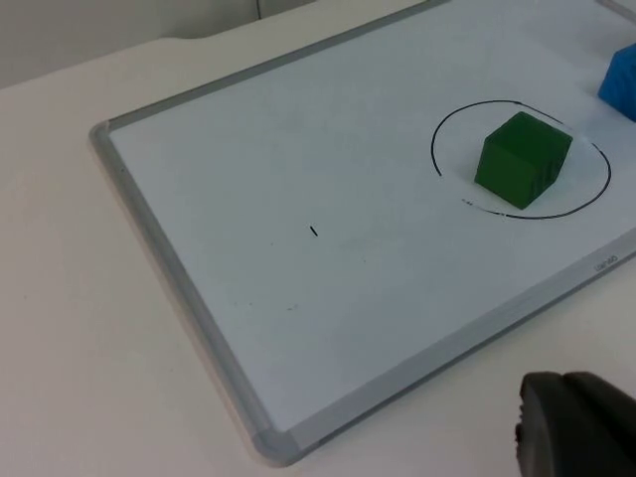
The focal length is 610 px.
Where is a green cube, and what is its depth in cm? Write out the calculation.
Position in the image: (524, 153)
Edges: (501, 196), (540, 122)
Apparent size = √((540 - 501)² + (196 - 122)²) = 84 px
Actual size ≈ 6.7 cm
Distance from the camera = focal length × actual size / apparent size = 610 × 6.7 / 84 = 48.7 cm
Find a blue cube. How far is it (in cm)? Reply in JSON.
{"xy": [617, 91], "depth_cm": 57.7}
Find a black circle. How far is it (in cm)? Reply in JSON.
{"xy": [493, 101], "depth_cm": 60.3}
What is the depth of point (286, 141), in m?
0.580
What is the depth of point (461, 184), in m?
0.533
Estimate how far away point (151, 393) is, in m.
0.420
